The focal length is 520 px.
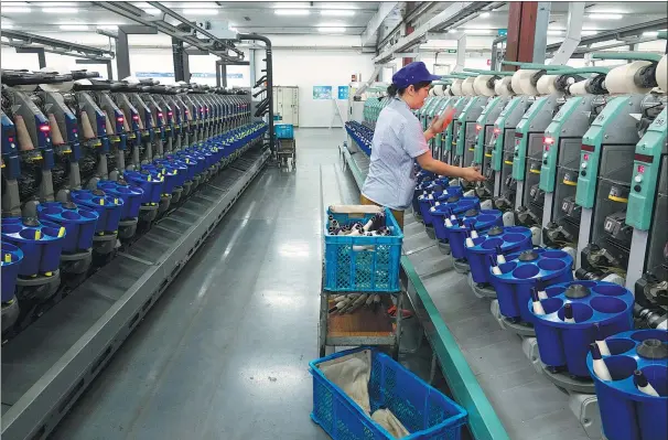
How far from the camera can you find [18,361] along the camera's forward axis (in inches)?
114

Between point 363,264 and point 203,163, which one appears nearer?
point 363,264

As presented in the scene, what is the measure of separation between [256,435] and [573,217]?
2197 mm

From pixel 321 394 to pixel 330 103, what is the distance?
895 inches

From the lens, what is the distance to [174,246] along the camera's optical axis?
499 cm

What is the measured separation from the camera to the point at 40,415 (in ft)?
8.36

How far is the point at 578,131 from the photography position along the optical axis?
305 cm

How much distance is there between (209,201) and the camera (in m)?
7.16

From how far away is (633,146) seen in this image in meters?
2.63

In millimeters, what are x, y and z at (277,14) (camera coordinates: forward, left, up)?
(17609, 1911, 6903)

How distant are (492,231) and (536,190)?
676 millimetres

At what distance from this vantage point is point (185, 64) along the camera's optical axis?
10.1 meters

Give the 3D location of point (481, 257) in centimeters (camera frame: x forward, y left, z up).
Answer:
(287, -81, -21)

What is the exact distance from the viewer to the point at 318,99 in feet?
81.1

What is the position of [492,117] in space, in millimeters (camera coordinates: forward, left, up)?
(4195, -1269, 822)

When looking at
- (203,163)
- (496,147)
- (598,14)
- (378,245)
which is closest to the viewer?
(378,245)

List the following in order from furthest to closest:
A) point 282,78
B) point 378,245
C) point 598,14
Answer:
1. point 282,78
2. point 598,14
3. point 378,245

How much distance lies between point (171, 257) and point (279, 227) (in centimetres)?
261

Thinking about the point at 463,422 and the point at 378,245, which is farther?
the point at 378,245

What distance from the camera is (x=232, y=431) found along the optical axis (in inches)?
114

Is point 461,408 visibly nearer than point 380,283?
Yes

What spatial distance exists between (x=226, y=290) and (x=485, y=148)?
8.68 ft

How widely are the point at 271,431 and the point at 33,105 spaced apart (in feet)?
8.78
